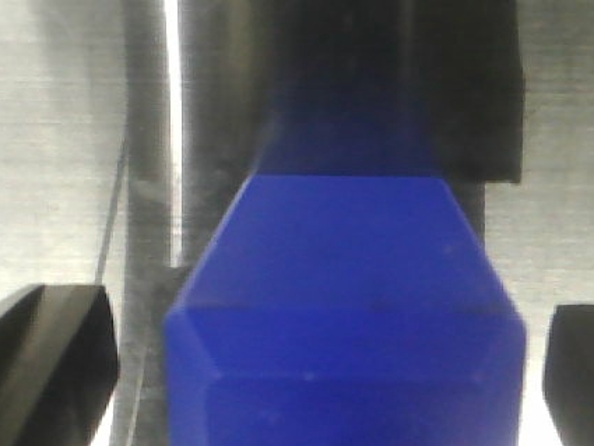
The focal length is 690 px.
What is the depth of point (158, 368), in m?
0.15
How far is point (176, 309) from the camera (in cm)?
8.6
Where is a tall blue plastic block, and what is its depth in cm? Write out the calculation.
Pixel: (347, 339)
Opposite edges: (168, 367), (522, 367)
Apparent size = 522 − 168 = 354 px
True size ≈ 4.3 cm
Depth = focal length × true size / apparent size = 690 × 4.3 / 354 = 8.4 cm
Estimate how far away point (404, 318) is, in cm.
8.3
